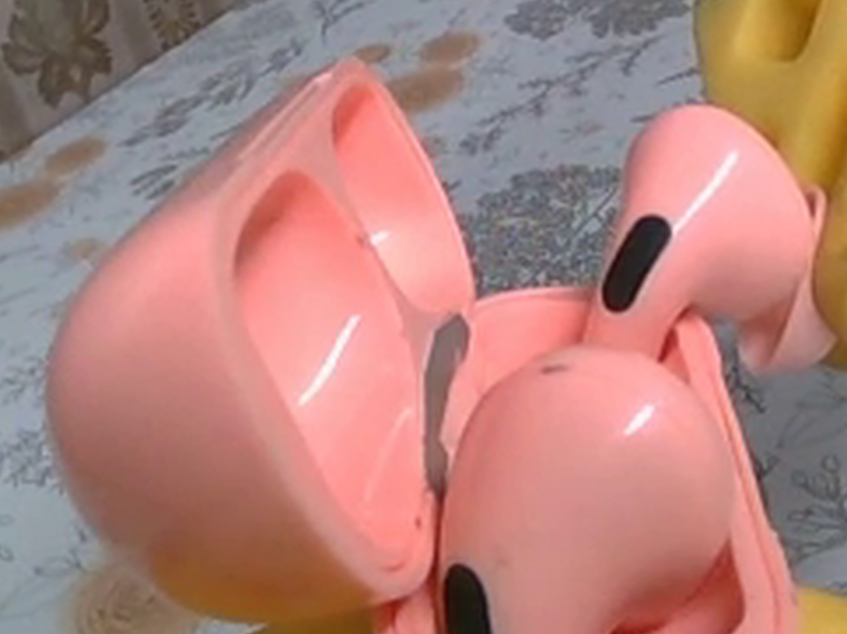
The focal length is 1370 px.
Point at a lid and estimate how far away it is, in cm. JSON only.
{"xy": [239, 355], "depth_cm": 6.5}
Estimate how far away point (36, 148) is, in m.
0.63
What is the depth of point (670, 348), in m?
0.10
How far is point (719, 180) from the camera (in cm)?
10.6
